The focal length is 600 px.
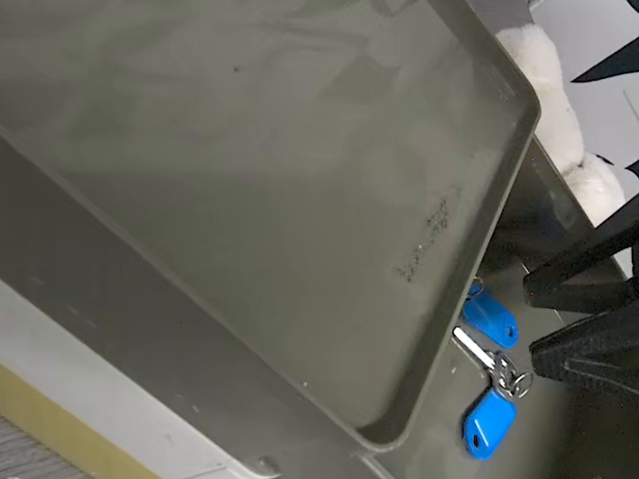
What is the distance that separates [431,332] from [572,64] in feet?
2.49

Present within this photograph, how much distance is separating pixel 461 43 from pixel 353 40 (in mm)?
68

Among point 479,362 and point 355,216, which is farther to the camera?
point 479,362

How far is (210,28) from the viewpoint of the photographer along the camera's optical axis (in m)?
0.20

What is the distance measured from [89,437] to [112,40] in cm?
17.5

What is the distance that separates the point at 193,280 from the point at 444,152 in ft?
0.40

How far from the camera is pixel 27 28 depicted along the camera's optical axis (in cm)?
16.5

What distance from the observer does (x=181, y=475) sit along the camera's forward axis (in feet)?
0.86

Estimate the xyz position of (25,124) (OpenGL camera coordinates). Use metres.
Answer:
(-0.065, 0.025, -0.157)

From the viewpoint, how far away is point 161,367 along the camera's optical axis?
0.19 meters

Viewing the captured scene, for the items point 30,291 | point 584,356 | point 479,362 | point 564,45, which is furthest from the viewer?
point 564,45

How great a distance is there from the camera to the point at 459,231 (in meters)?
0.23

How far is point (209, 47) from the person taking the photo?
19.5 cm

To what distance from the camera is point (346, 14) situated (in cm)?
23.7

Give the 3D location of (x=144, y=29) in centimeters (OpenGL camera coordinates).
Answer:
(-4.6, 5.5, -18.4)

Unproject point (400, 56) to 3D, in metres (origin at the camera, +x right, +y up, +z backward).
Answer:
(0.036, 0.071, -0.247)

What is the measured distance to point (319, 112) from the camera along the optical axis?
0.21 metres

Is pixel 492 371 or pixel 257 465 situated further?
pixel 492 371

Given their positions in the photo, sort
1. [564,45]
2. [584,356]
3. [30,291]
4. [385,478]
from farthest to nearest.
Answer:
[564,45] → [584,356] → [30,291] → [385,478]

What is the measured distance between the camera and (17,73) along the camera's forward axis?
0.16 m

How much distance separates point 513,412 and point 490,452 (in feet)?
0.10

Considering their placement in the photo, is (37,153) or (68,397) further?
(68,397)
